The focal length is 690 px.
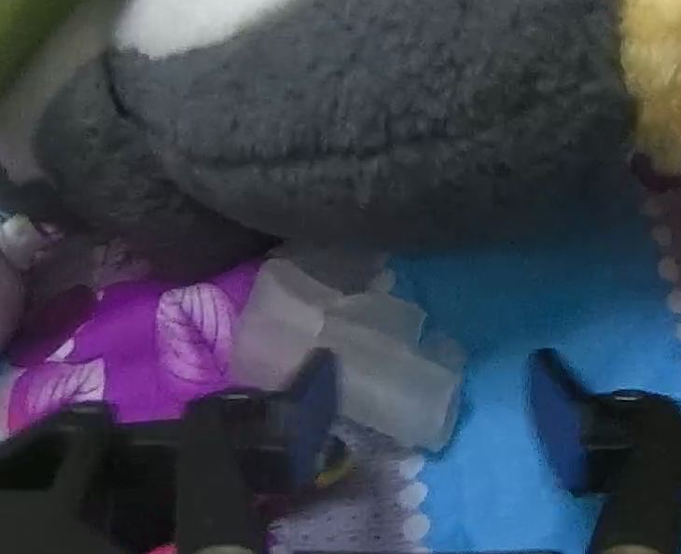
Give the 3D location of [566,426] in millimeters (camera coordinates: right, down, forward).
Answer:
(34, 24, 102)

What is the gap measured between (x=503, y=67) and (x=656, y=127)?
1.25 inches

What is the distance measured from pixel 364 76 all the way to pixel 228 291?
103 mm

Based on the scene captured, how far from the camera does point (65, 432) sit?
87mm

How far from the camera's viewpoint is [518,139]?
0.123 meters

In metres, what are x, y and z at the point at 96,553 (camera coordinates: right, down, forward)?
(-0.024, 0.027, 0.060)

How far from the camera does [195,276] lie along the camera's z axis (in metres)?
0.222

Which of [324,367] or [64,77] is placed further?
[64,77]

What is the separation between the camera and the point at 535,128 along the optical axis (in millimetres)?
121

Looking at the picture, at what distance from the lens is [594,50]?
0.374 feet

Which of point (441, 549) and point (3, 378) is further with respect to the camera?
point (3, 378)

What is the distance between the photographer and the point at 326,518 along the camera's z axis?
0.172 metres

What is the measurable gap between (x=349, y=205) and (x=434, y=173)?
0.070 ft

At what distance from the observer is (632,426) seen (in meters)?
0.090

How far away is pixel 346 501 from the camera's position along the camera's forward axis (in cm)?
17.3

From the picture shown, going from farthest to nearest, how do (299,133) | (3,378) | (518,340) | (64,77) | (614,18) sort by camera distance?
(3,378) → (64,77) → (518,340) → (299,133) → (614,18)

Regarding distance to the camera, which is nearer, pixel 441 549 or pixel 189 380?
pixel 441 549

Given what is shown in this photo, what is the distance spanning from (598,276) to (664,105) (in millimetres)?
67

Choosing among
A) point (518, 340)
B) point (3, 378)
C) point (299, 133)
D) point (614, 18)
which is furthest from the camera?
point (3, 378)

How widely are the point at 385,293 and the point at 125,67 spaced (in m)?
0.099

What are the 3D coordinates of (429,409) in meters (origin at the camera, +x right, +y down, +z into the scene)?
(0.021, 0.033, 0.168)

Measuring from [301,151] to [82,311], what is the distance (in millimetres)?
140

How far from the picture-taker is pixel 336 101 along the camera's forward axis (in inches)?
5.22
